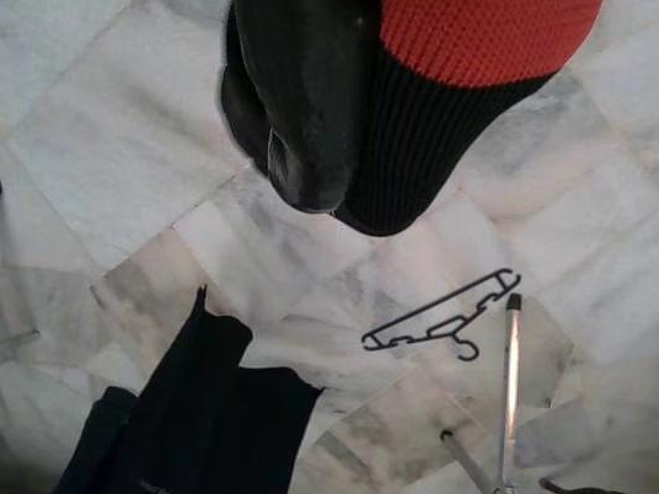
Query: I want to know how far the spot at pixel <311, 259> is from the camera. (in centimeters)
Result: It's about 96.8cm away.
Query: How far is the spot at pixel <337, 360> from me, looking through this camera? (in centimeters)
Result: The camera is 110.6cm from the spot at pixel <337, 360>.
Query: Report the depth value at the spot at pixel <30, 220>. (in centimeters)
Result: That's 103.0cm.
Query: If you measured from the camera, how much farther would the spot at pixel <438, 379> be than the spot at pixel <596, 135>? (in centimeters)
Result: Close to 31.8cm.
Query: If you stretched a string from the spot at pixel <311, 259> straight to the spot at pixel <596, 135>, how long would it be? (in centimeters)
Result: About 54.1cm, straight-line.
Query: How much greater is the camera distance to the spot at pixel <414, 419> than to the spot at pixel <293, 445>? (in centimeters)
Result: I'd say 24.9cm.
